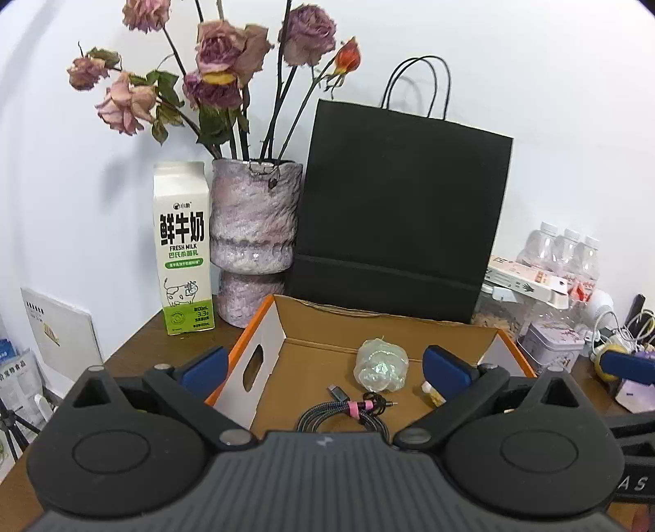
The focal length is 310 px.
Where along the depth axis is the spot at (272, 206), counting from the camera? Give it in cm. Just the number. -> 36.8
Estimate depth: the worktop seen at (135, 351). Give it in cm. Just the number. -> 33.9
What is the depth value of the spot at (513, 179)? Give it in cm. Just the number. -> 42.4
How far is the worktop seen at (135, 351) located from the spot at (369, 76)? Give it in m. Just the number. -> 0.521
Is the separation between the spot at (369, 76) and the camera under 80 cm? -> yep
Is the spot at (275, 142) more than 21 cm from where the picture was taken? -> yep
